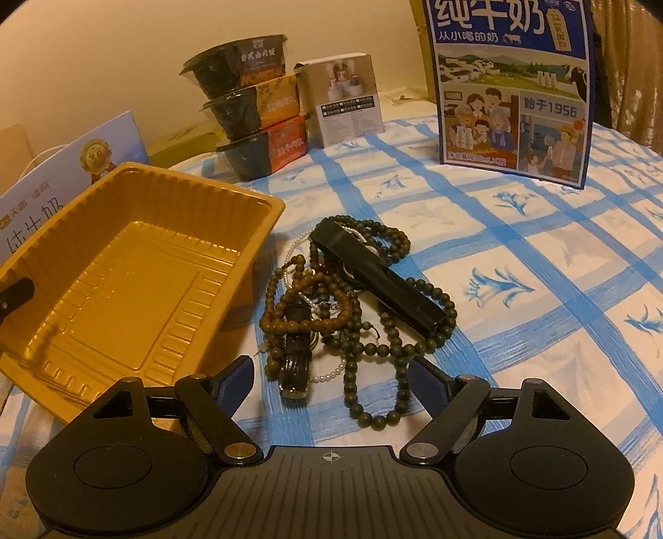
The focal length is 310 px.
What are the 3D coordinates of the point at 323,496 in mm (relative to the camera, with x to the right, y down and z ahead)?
(-1, 36, 45)

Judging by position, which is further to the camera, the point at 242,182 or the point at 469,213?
the point at 242,182

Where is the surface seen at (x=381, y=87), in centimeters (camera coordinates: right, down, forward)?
(19.8, -78.3, 102.5)

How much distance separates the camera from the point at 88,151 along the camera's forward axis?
0.268 metres

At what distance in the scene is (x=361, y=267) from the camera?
235 mm

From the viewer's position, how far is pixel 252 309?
25.4cm

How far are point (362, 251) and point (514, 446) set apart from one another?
8.00 inches

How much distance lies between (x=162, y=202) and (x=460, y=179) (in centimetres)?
36.5

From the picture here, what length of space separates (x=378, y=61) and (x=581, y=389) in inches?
48.81

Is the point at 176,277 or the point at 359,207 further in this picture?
the point at 359,207

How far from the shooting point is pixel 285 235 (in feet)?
1.102

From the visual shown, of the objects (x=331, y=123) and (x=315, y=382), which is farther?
(x=331, y=123)

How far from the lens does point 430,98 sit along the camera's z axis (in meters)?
0.830

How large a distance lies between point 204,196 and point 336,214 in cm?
14.9

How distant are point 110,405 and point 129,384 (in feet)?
0.036

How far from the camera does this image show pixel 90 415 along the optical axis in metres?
0.060

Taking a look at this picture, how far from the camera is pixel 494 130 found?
33.8 centimetres

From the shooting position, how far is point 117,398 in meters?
0.073

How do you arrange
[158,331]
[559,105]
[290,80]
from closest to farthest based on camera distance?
[158,331] → [559,105] → [290,80]

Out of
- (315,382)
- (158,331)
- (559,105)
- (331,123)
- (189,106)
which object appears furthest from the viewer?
(189,106)

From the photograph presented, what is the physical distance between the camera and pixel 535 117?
0.956ft

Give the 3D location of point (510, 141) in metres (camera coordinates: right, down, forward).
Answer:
(0.243, -0.196, 0.334)

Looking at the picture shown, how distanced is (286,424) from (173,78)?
1.199 m
